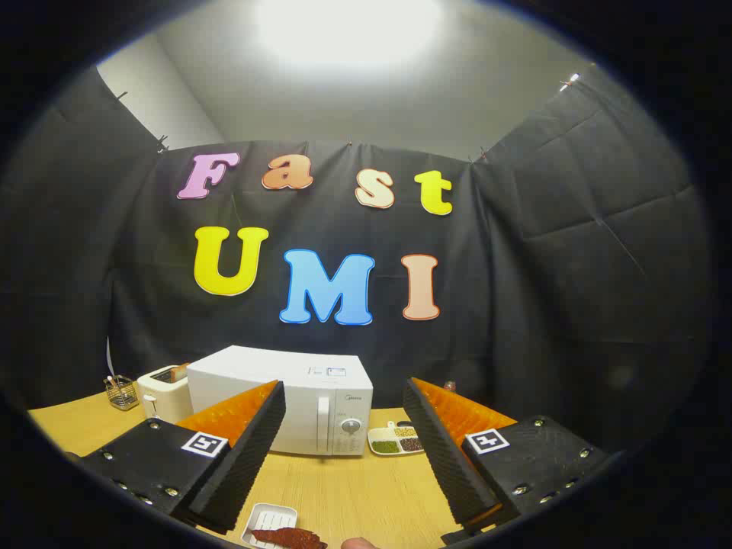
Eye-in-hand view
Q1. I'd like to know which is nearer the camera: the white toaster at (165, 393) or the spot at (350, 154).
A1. The white toaster at (165, 393).

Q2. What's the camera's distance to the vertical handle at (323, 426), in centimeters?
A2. 38.6 cm.

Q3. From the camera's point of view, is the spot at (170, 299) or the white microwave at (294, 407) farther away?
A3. The spot at (170, 299).

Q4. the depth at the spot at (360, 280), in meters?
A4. 0.911 m.

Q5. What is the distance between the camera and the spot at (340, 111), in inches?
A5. 75.2 in.

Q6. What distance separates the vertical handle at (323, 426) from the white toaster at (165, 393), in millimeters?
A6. 371 mm.

